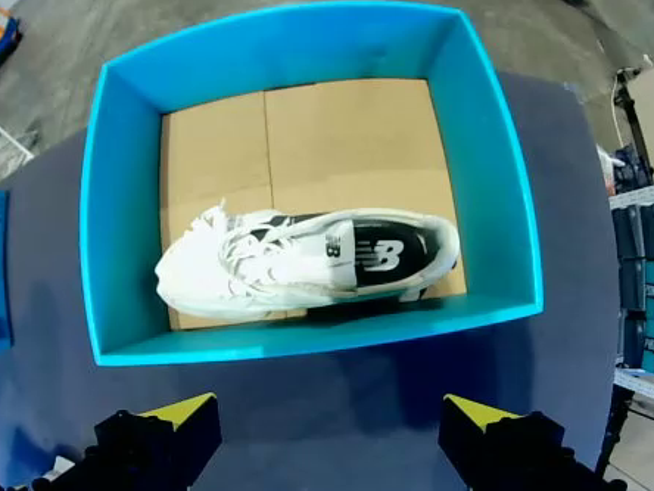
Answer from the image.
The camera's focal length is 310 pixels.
The spot at (358, 72) is how far from the spot at (330, 403), in metres? Number only. 0.402
What's the distance to the spot at (277, 115) from the camera position, in metres? Number only. 0.356
dist the spot at (277, 115) to the spot at (542, 68), in metres? Number only. 0.464
Which one is farther, camera-wise: the spot at (542, 68) or the spot at (330, 403)? spot at (542, 68)
Would you say the spot at (444, 201) lies more than 0.2 m from where the camera is? Reply YES or NO. YES
distance camera the spot at (563, 187)
Report lengths in metres. Number only. 0.356
